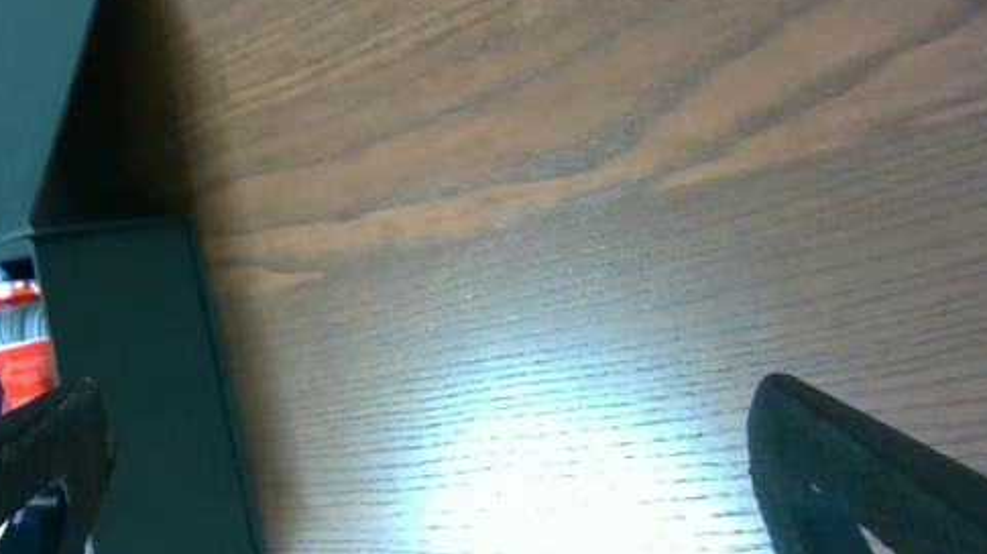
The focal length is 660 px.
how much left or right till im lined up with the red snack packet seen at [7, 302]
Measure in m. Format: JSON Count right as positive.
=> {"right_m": -0.197}
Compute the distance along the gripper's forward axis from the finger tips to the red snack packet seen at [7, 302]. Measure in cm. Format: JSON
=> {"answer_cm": 18.7}
